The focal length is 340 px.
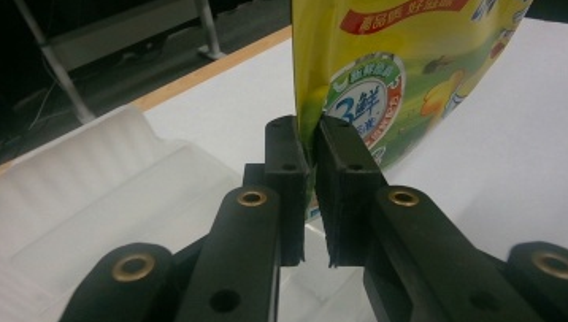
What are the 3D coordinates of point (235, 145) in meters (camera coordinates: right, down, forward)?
(-0.048, -0.016, 0.345)

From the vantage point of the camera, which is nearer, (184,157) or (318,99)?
(318,99)

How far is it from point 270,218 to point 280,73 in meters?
0.40

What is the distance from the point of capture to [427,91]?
15.2 cm

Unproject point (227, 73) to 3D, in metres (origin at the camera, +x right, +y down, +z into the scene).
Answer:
(-0.075, -0.117, 0.458)

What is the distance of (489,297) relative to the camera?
1.99 inches

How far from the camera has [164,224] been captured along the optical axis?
0.890ft

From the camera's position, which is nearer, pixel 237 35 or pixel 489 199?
pixel 489 199

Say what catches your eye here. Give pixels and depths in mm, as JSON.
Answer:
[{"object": "white ribbed tray", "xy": [65, 195], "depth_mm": 235}, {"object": "printed pouch", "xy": [391, 61], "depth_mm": 121}]

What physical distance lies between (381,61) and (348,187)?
5.7cm

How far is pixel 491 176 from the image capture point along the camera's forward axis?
0.938ft

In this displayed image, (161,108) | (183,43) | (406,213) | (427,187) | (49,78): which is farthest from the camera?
(183,43)

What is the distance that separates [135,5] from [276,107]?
1616 mm

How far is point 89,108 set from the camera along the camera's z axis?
5.014 feet

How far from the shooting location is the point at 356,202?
8.2 cm

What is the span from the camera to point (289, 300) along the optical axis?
222 mm

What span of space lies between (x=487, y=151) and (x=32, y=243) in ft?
1.16

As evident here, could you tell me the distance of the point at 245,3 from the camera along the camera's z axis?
2.32m
